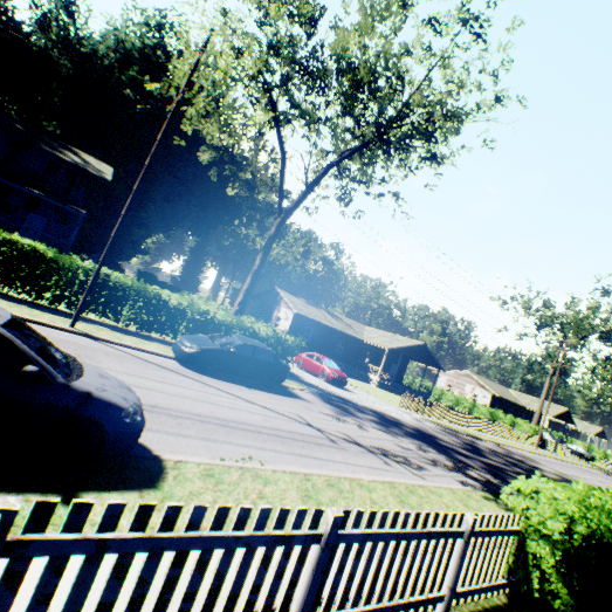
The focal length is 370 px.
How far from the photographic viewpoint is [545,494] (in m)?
6.01

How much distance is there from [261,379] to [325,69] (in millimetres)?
14613

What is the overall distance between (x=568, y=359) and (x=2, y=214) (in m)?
55.2

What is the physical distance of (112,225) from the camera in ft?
161

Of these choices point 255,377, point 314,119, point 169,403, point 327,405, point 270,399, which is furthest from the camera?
point 314,119

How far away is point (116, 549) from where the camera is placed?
258 cm

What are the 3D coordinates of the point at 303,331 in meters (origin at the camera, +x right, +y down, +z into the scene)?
(-0.10, 2.77, 41.28)

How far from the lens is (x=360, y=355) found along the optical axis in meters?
46.3

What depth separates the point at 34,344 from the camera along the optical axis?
5103mm

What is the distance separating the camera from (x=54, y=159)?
1205 inches

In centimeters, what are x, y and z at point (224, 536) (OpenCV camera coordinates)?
(-61, 176, 299)

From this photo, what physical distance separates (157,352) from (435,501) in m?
10.8

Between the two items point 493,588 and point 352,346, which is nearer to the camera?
point 493,588

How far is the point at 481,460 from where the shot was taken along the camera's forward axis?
18268 mm

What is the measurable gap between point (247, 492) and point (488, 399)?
202 ft

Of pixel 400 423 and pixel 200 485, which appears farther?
pixel 400 423

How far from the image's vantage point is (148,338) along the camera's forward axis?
16937mm

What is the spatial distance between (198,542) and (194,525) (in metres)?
0.12

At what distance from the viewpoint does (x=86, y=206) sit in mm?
32221

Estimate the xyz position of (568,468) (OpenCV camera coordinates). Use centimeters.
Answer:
(2233, 1379, 3084)

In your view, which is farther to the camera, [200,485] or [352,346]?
[352,346]

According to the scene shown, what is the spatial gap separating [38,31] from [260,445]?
63.6 meters

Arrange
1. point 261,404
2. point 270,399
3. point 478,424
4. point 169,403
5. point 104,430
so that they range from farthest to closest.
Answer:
point 478,424 → point 270,399 → point 261,404 → point 169,403 → point 104,430
